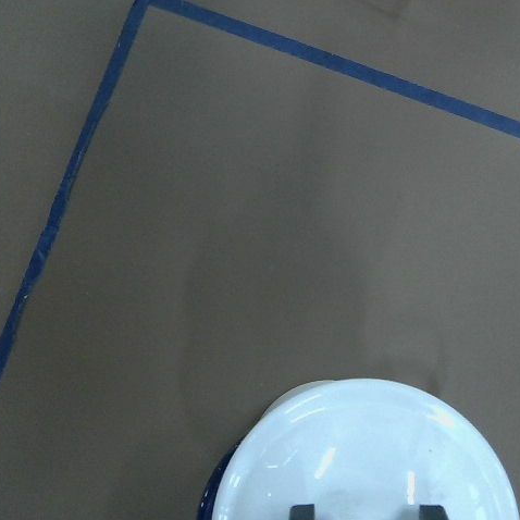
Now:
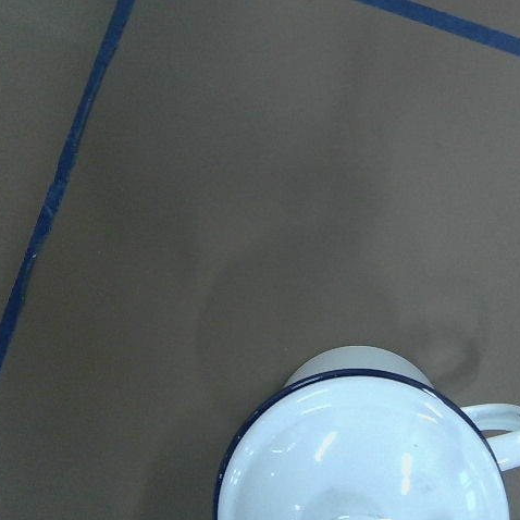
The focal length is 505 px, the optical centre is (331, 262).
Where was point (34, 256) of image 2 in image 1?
[25, 297]
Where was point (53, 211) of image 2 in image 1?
[45, 255]
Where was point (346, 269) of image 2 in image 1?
[318, 310]
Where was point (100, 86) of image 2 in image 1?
[91, 140]
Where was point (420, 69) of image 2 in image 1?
[384, 130]
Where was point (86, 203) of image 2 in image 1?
[76, 248]
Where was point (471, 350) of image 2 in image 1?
[431, 385]
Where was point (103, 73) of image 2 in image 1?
[95, 128]
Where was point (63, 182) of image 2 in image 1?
[54, 228]
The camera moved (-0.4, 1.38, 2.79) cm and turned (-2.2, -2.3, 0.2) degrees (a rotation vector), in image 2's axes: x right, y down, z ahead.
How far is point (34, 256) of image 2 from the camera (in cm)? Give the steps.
Same point in image 1: (25, 297)
Lens distortion: small
With the camera's turn undone = (25, 297) rotated by (2.2, 2.3, -0.2) degrees = (53, 278)
Shift in y = 278 − 256 = 22 px
Pixels from centre = 278 − 262 = 16 px
Depth = (focal length × move down − pixels from centre × move ahead) / shift = (505 × 1.38 − 16 × 2.79) / 22 = (696.9 − 44.64) / 22 = 652.26 / 22 = 29.6 cm
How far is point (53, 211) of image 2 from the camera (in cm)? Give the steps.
Same point in image 1: (45, 255)
Lens distortion: small
With the camera's turn undone = (45, 255) rotated by (2.2, 2.3, -0.2) degrees = (71, 237)
Shift in y = 237 − 211 = 26 px
Pixels from centre = 237 − 262 = -25 px
Depth = (focal length × move down − pixels from centre × move ahead) / shift = (505 × 1.38 − (-25) × 2.79) / 26 = (696.9 − (-69.75)) / 26 = 766.65 / 26 = 29.5 cm
